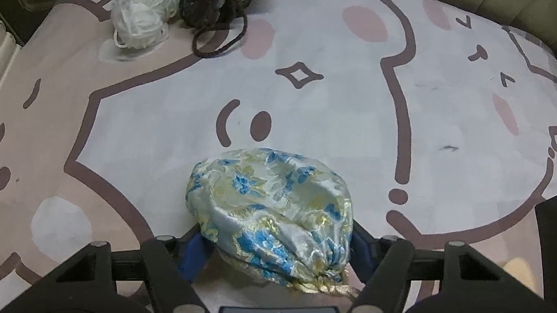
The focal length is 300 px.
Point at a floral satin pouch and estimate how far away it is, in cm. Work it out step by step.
Position in the image: (271, 211)
Edge pixels: (185, 198), (351, 234)
Size in the image = √((351 − 185)² + (234 − 198)²) = 170 px
Physical size ≈ 7.5 cm
Distance = focal length × physical size / size in the image = 300 × 7.5 / 170 = 13.2 cm
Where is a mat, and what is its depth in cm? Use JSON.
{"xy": [359, 101], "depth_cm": 22.9}
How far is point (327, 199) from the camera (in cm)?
12.9
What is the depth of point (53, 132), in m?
0.200
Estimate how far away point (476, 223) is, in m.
0.200
